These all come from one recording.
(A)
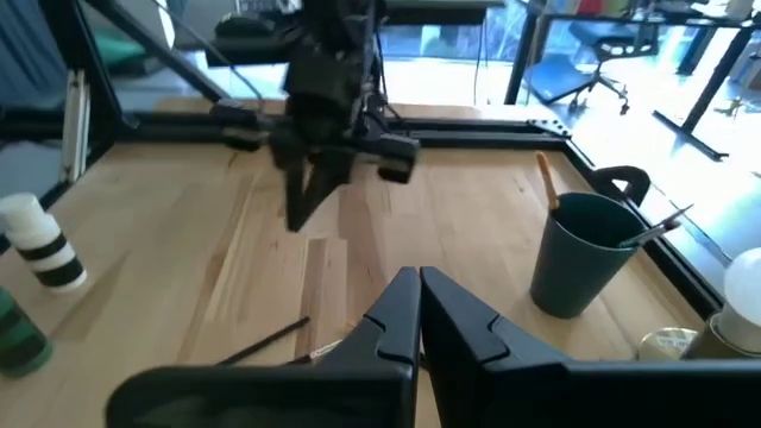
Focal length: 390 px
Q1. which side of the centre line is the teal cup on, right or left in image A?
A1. right

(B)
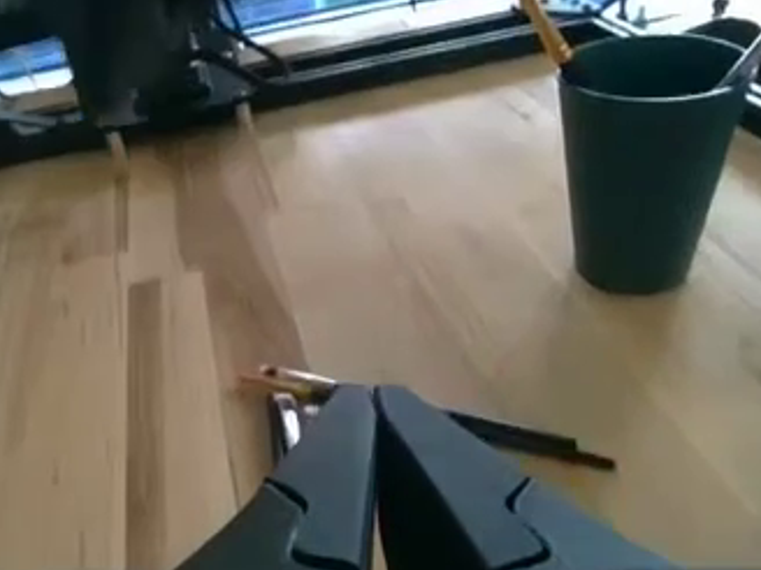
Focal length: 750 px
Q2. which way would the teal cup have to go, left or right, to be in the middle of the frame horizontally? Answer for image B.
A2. left

